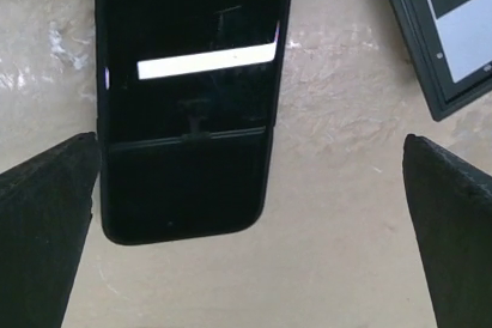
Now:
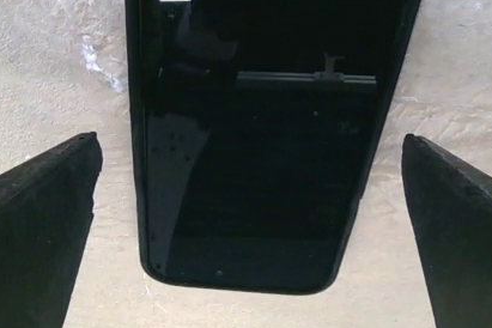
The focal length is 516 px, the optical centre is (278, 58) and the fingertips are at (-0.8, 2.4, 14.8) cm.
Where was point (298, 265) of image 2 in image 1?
[232, 204]
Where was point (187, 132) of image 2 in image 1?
[139, 95]
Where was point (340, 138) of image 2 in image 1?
[255, 79]
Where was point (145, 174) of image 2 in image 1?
[107, 141]
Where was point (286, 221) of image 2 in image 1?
[220, 162]
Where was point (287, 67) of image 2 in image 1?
[212, 28]
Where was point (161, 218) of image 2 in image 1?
[119, 182]
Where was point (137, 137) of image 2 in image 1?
[102, 108]
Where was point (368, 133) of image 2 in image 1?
[273, 75]
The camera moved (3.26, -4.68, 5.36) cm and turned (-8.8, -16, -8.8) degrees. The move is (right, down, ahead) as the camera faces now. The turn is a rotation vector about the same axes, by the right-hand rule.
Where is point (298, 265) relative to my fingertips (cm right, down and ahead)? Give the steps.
Same point in image 1: (232, 204)
Lens distortion: small
Corrected for the turn = (232, 204) rotated by (8.8, 16, 8.8) degrees = (361, 125)
Disparity in y = 125 - 265 = -140 px
Pixels from centre = 125 - 58 = 67 px
Depth = (focal length * move down - pixels from centre * move ahead) / disparity = (516 * (-4.68) - 67 * 5.36) / (-140) = (-2414.88 - 359.12) / (-140) = -2774 / (-140) = 19.8 cm
Right of the camera = (x - centre x) * depth / focal length = (298 - 278) * 19.8 / 516 = 0.8 cm
Down from the camera = (y - centre y) * depth / focal length = (265 - 58) * 19.8 / 516 = 7.9 cm
From the fingertips = (right, down, depth) - fingertips = (0.8, 7.9, 19.8) - (-0.8, 2.4, 14.8) = (1.6, 5.5, 5.0) cm
Between the fingers? no
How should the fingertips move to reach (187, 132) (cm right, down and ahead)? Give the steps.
Same point in image 1: (139, 95)
Lens distortion: small
Corrected for the turn = (139, 95) rotated by (8.8, 16, 8.8) degrees = (288, 5)
Disparity in y = 5 - 132 = -127 px
Pixels from centre = 5 - 58 = -53 px
Depth = (focal length * move down - pixels from centre * move ahead) / disparity = (516 * (-4.68) - (-53) * 5.36) / (-127) = (-2414.88 - (-284.08)) / (-127) = -2130.8 / (-127) = 16.8 cm
Right of the camera = (x - centre x) * depth / focal length = (187 - 278) * 16.8 / 516 = -3.0 cm
Down from the camera = (y - centre y) * depth / focal length = (132 - 58) * 16.8 / 516 = 2.4 cm
From the fingertips = (right, down, depth) - fingertips = (-3.0, 2.4, 16.8) - (-0.8, 2.4, 14.8) = (-2.2, 0.0, 2.0) cm
Between the fingers? maybe
